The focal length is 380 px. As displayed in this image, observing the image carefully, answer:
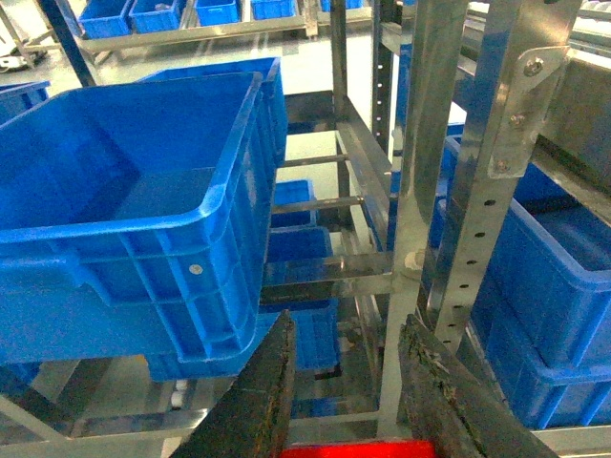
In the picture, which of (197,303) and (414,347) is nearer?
(414,347)

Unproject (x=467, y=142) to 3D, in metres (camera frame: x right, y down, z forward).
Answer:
(0.162, -0.100, 0.397)

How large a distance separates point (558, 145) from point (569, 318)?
9.22 inches

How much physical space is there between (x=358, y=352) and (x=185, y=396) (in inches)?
16.92

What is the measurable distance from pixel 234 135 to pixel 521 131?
0.924ft

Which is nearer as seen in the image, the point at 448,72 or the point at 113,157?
the point at 448,72

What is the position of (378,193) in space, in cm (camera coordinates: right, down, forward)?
(11.3, -7.7, 64.9)

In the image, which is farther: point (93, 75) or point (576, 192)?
point (93, 75)

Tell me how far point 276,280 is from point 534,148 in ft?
1.016

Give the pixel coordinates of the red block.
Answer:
(358, 448)

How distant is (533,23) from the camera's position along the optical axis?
0.289 metres

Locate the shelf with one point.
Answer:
(421,142)

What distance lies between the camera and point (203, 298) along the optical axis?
0.312 metres

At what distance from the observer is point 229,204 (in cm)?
31.2

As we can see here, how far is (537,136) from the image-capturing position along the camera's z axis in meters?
0.394

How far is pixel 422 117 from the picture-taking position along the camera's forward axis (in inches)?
12.59

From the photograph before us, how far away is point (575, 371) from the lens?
515mm

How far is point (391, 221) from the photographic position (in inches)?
17.92

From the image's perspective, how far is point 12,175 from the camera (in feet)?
1.619
